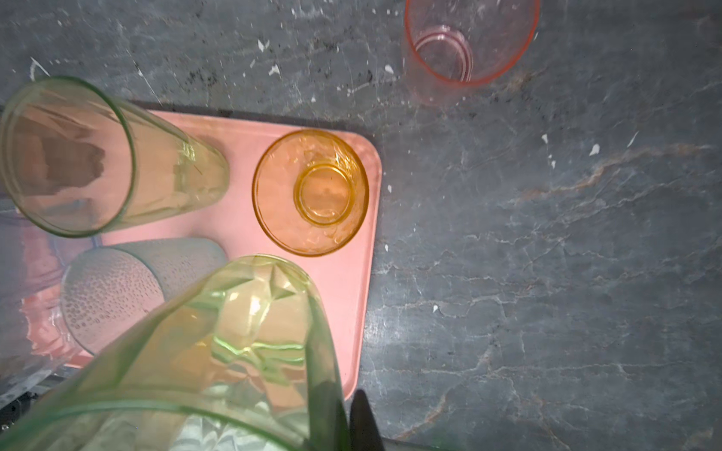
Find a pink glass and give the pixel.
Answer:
(471, 28)

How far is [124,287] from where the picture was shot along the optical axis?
190 mm

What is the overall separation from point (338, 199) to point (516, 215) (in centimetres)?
17.8

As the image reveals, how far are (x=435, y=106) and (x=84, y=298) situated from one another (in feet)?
1.069

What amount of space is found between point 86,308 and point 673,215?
0.512 meters

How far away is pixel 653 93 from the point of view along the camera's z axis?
0.938ft

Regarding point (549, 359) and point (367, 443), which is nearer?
point (367, 443)

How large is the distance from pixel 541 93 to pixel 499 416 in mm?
313

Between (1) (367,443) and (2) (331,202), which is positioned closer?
(1) (367,443)

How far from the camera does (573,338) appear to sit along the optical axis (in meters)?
0.310

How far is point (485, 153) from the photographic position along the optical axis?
11.47 inches

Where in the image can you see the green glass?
(218, 358)

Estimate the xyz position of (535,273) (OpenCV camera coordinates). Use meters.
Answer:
(0.176, 0.046, 0.303)

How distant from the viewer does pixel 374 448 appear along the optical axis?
0.215 feet

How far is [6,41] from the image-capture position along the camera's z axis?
11.06 inches

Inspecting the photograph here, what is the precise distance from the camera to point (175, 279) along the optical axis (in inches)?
7.91

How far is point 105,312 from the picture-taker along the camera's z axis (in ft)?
0.653

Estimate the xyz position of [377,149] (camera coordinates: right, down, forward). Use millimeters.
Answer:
(14, -71, 291)
